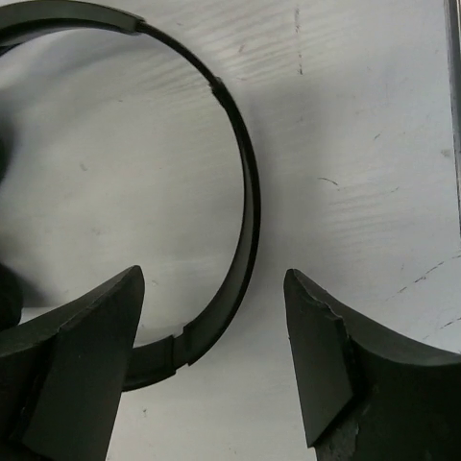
Relative to the end effector, the headband at pixel column 246, row 173 falls on the right.
The along-axis distance from the fingertips to the headband at pixel column 246, row 173 works out to 0.043m.
